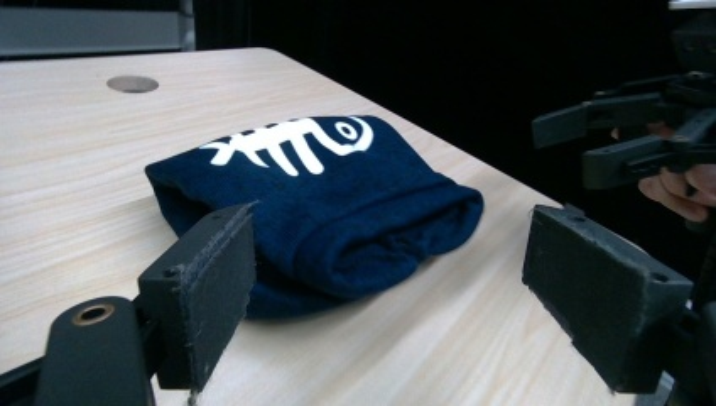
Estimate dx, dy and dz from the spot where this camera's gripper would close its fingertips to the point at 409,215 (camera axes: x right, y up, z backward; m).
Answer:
(0.024, -0.001, -0.128)

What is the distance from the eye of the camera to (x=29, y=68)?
382mm

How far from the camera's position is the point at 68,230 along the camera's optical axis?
0.753 feet

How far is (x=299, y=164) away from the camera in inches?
10.34

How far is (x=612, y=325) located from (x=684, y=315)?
0.01 metres

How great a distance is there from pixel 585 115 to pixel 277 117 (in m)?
0.30

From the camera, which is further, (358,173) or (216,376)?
(358,173)

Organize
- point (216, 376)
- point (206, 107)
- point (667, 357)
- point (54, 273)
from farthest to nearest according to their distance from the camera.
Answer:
point (206, 107) → point (54, 273) → point (216, 376) → point (667, 357)

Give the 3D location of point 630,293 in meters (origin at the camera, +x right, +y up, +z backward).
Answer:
(0.050, -0.017, -0.067)

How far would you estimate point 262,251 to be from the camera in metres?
0.19

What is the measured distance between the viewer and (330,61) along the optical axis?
1.59 m

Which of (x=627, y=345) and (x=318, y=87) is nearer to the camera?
(x=627, y=345)

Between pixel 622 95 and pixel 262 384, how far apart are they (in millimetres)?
321

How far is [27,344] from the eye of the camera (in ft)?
0.57

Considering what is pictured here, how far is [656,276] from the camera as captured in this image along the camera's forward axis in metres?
0.06

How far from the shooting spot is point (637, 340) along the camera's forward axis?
0.07 meters

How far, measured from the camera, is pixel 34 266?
20.5cm

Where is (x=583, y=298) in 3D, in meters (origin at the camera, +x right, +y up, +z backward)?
(0.048, -0.020, -0.078)

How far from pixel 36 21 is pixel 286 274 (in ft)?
5.47

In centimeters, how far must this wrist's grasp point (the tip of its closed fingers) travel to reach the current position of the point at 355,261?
9.5

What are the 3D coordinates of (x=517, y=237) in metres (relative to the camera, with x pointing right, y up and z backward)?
(0.142, -0.031, -0.326)

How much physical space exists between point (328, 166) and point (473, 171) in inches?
7.95

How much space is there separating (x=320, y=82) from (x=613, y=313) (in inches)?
19.87

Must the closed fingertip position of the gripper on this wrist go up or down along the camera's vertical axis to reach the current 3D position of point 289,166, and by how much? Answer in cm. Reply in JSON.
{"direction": "up", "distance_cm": 3.3}

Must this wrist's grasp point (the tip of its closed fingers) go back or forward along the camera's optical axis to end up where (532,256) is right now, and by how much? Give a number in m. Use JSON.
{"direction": "back", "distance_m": 0.019}

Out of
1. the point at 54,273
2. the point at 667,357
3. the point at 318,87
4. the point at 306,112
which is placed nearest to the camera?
the point at 667,357

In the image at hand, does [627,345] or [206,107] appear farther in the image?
[206,107]
